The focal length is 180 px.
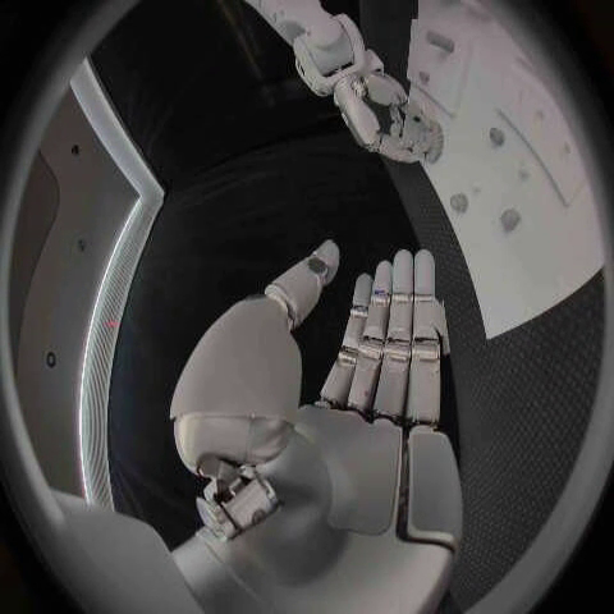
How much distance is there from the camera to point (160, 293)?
765 mm

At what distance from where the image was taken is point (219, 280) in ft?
2.348

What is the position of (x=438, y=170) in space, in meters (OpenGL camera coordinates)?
(0.209, 0.179, -0.208)

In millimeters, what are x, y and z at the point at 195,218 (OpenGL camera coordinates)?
(-728, 455, -923)

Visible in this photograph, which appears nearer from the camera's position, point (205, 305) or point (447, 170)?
point (447, 170)

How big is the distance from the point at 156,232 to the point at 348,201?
4.489 feet

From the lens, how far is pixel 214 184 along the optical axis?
1.024 metres

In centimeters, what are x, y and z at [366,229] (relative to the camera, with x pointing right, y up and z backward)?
(23.9, 26.5, -69.6)

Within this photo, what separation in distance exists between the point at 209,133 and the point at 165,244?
0.732 metres

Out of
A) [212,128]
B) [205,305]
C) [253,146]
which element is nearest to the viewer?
[205,305]

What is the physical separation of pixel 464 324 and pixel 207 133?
161.9cm

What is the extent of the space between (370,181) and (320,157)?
14.13 inches

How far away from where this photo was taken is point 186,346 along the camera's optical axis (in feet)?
2.073

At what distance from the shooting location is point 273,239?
75.0 cm

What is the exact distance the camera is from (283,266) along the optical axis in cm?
69.0

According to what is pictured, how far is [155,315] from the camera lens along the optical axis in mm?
724

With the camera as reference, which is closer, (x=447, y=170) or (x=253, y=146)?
(x=447, y=170)

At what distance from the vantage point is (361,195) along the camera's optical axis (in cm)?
78.7

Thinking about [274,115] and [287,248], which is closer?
[287,248]

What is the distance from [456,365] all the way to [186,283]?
1.013 m

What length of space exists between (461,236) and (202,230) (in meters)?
1.097

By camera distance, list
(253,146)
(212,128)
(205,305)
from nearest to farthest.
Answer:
(205,305), (212,128), (253,146)

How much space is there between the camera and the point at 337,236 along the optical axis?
71.7 cm
